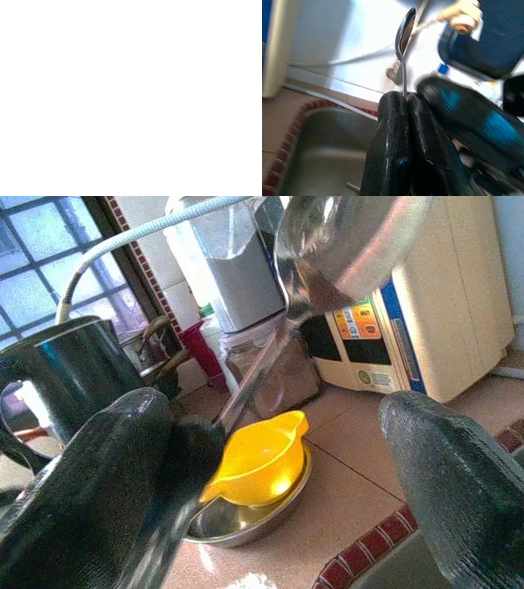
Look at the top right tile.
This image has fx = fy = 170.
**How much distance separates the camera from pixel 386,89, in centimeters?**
approx. 54.0 cm

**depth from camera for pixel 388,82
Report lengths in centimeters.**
approx. 53.2 cm

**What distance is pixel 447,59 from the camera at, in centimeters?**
approx. 53.9 cm

